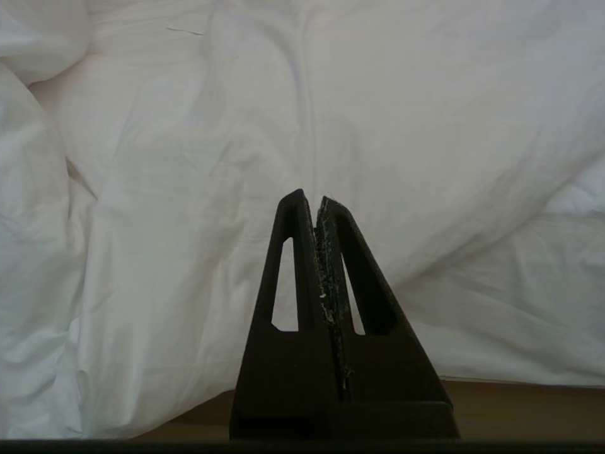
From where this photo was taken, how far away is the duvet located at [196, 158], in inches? about 12.9 in
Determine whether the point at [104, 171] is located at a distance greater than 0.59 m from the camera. no
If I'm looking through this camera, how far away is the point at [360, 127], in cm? about 32.8 cm
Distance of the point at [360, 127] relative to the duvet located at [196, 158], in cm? about 13.4 cm
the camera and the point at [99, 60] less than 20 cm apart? no
